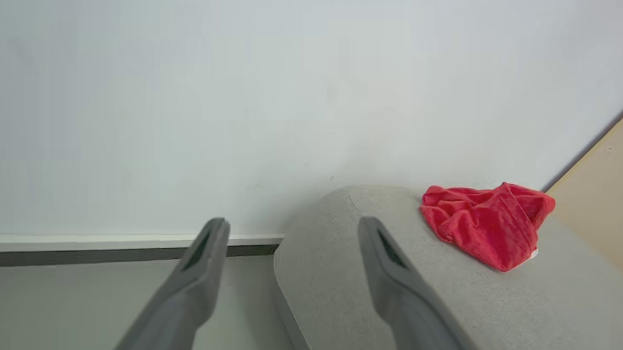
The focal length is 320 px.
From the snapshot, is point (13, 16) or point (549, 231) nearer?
point (13, 16)

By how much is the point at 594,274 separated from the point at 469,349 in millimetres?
808

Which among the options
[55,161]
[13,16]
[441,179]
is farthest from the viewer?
[441,179]

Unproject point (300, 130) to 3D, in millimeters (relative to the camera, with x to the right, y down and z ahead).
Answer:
(-22, -84, 615)

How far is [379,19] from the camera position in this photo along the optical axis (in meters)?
0.55

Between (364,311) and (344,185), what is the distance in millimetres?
383

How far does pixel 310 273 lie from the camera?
1.785 ft

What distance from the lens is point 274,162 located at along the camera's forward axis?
0.64 m

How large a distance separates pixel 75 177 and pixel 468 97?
0.83m

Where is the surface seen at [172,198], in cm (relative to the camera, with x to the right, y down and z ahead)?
(-25.7, 4.2, 56.5)

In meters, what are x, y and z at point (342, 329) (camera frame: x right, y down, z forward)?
(0.048, 0.236, 0.473)

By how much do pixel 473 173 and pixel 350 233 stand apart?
0.74 metres

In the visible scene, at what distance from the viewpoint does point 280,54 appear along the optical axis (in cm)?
50.0

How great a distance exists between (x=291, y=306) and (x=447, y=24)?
0.60 meters

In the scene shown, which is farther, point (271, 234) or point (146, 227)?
point (271, 234)

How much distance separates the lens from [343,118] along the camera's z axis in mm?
650

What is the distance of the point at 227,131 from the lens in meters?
0.54

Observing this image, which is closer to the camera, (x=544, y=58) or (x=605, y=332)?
(x=605, y=332)

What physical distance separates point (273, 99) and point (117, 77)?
23.6 centimetres

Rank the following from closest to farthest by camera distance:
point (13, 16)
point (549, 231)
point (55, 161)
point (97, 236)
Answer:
1. point (13, 16)
2. point (55, 161)
3. point (97, 236)
4. point (549, 231)

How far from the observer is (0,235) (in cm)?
44.0

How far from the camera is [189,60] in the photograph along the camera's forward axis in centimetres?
43.7

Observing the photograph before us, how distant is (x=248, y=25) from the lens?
0.45 meters
